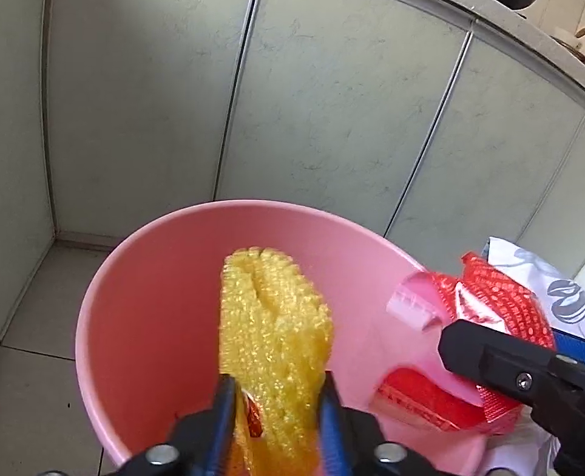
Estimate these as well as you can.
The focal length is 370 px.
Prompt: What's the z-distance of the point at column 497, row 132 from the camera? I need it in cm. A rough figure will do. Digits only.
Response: 72

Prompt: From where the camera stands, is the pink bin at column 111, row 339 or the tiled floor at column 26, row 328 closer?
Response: pink bin

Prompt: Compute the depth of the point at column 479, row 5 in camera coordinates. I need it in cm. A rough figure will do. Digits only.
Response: 54

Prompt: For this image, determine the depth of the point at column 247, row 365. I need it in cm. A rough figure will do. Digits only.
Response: 11

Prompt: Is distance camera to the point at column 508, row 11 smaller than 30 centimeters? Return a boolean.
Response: False

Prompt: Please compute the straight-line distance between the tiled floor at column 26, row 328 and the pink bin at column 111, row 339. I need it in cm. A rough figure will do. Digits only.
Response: 63

